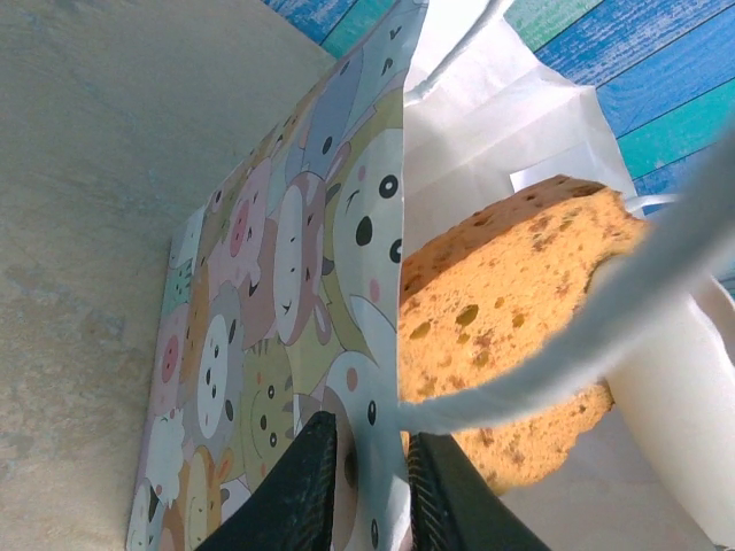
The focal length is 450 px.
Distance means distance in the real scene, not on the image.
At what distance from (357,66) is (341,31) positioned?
16.92 inches

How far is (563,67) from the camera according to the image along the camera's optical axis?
0.526m

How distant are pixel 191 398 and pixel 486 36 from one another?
19.9cm

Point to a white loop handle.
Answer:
[551, 362]

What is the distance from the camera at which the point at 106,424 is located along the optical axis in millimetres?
273

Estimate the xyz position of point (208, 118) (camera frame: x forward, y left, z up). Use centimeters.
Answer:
(38.6, 14.0, 13.6)

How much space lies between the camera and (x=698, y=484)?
0.491 ft

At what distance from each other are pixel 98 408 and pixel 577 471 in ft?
0.879

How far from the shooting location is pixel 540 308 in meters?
0.135

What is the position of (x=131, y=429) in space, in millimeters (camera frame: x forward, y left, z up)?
(281, 151, -97)

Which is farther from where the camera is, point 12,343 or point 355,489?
point 12,343

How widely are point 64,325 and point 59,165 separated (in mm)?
109

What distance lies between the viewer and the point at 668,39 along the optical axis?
48.7cm

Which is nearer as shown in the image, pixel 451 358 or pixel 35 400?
pixel 451 358

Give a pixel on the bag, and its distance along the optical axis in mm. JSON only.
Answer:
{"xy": [287, 287], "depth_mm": 144}

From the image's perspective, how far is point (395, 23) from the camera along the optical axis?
0.134 metres

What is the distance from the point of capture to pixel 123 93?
34.3 centimetres

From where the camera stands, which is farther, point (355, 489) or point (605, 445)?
point (605, 445)

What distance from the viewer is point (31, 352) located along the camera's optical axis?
0.260 m
